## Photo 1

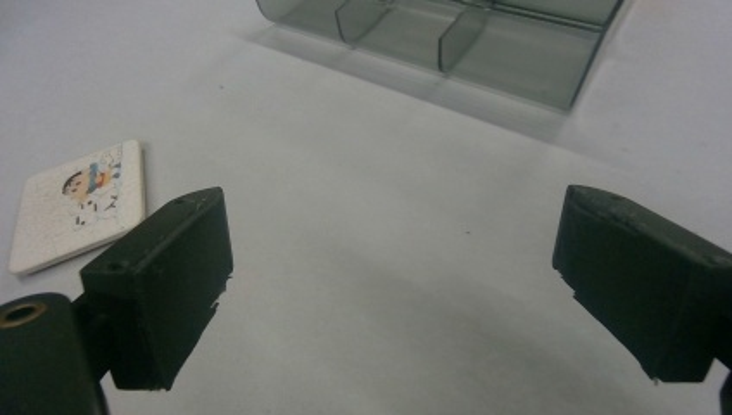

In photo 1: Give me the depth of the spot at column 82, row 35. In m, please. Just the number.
0.260
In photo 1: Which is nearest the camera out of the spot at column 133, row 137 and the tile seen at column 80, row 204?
tile seen at column 80, row 204
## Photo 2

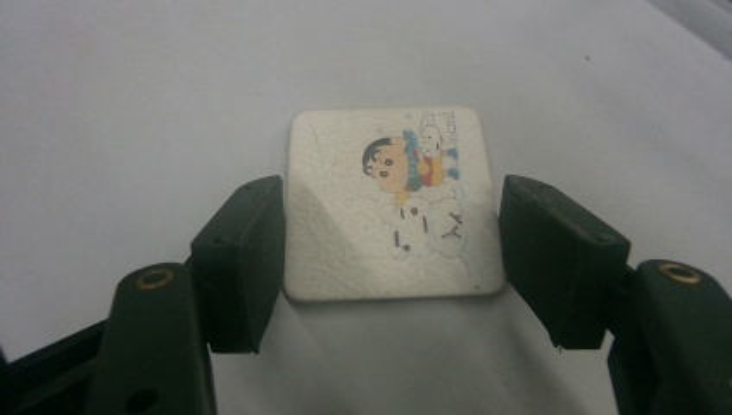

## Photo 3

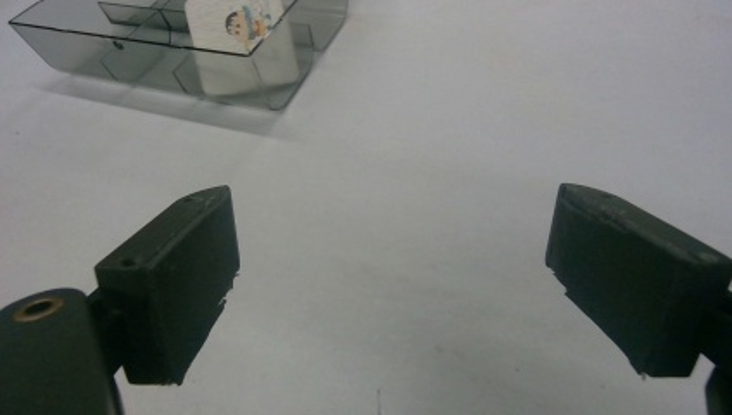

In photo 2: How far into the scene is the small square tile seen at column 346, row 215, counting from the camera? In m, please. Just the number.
0.100
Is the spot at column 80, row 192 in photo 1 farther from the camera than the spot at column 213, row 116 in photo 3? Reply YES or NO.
NO
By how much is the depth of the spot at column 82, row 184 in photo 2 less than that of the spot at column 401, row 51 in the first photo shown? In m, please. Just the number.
0.082
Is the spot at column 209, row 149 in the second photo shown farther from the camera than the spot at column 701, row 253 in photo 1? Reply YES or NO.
YES
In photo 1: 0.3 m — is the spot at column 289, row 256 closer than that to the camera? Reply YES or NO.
YES
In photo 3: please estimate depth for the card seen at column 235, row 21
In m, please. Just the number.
0.221
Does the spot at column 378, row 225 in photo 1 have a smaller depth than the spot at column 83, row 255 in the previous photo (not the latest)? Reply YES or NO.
NO
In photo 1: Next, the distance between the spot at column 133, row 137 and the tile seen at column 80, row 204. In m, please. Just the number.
0.046
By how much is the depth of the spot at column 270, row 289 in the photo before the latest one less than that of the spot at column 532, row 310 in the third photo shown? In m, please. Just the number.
0.068
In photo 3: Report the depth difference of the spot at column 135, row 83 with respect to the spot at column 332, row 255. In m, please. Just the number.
0.076
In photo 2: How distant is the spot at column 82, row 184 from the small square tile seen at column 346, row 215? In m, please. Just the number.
0.079
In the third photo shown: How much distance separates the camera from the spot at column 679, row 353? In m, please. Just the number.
0.069
